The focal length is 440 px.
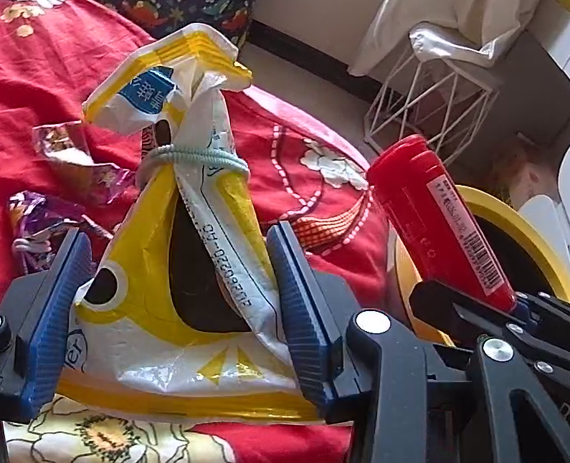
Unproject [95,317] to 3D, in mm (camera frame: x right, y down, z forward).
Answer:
(-41, 21, 93)

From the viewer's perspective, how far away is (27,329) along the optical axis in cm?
7.3

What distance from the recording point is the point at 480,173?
1608mm

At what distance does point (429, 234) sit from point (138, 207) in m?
0.136

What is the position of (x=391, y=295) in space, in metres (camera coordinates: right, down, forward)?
(0.091, 0.056, 0.365)

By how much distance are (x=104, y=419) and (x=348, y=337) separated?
0.166 meters

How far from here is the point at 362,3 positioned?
1382 millimetres

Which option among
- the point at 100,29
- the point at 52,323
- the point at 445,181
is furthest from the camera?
the point at 100,29

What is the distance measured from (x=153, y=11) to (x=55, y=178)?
1045 mm

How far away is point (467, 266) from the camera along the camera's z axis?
182 mm

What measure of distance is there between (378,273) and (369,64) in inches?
46.15

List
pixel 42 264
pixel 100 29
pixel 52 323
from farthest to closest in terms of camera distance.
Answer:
pixel 100 29 > pixel 42 264 > pixel 52 323

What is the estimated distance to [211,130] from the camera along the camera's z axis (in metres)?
0.107

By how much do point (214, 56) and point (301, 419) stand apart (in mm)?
97

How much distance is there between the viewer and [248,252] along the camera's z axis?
10.7 centimetres

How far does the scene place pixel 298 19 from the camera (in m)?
1.477

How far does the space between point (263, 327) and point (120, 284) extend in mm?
34

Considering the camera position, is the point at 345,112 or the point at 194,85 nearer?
the point at 194,85

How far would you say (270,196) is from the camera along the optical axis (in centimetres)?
35.5

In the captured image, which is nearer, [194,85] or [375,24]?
[194,85]

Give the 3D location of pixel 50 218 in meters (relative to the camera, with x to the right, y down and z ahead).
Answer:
(-0.127, -0.003, 0.218)

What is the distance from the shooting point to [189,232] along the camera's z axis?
10.4cm
